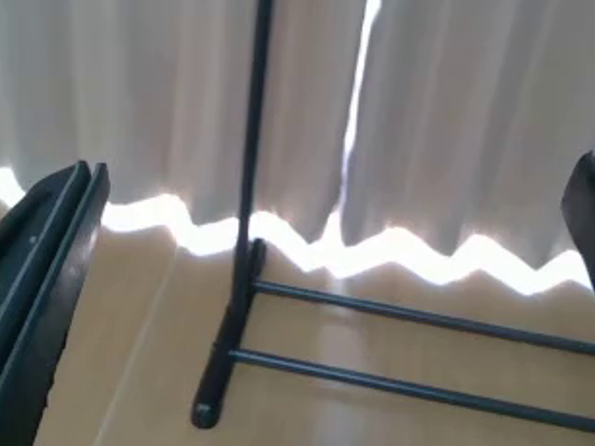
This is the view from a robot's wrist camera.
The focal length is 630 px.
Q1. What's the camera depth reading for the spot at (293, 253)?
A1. about 123.3cm

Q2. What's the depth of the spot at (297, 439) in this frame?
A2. about 91.8cm

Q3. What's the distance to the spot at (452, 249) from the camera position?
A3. about 121.1cm

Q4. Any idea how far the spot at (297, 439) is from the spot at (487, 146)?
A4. about 56.8cm

